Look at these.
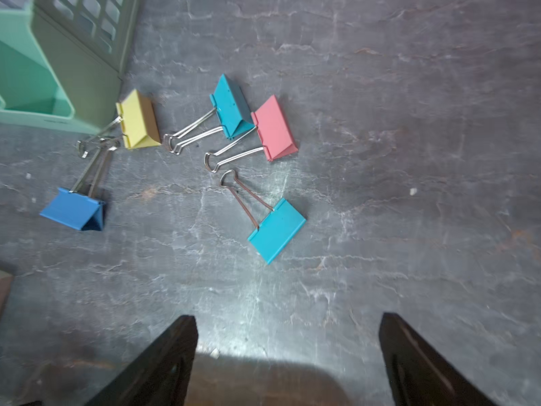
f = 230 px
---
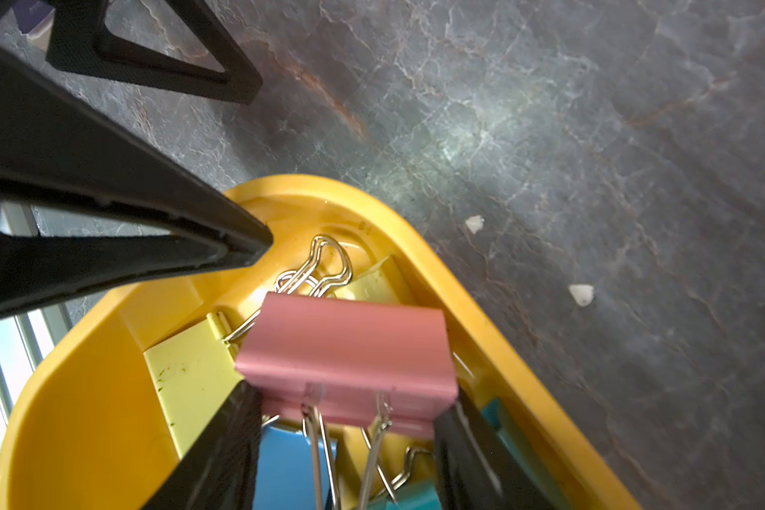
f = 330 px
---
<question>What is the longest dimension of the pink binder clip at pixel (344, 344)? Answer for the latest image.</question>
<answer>5.2 cm</answer>
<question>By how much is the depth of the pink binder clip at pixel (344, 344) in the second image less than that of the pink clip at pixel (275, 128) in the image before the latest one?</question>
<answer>14.4 cm</answer>
